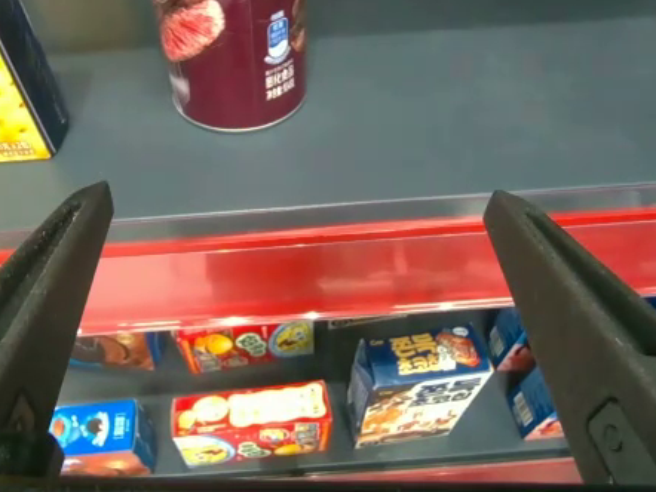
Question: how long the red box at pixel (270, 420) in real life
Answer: roughly 149 mm

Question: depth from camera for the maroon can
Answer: roughly 186 mm

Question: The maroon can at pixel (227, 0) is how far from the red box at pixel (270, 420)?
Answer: roughly 377 mm

